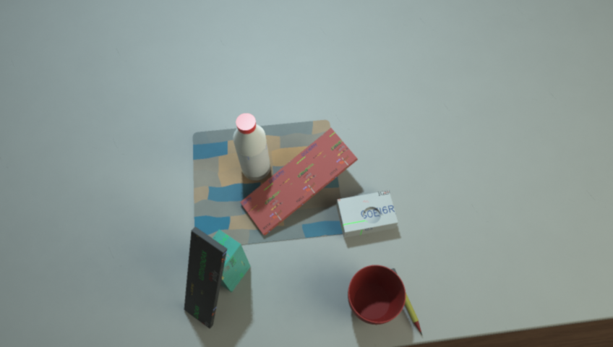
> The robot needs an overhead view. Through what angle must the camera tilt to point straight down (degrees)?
24 degrees.
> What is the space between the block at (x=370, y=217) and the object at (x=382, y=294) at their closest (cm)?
7 centimetres.
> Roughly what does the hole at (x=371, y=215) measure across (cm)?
3 centimetres.
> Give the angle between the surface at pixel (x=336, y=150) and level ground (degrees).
17 degrees.
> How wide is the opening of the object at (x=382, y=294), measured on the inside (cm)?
8 centimetres.
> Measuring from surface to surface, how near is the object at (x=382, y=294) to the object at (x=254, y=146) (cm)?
25 centimetres.
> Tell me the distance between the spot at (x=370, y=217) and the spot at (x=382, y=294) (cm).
13 centimetres.
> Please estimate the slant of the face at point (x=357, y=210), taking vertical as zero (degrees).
90 degrees.
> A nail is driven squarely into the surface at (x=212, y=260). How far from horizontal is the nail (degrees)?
23 degrees.
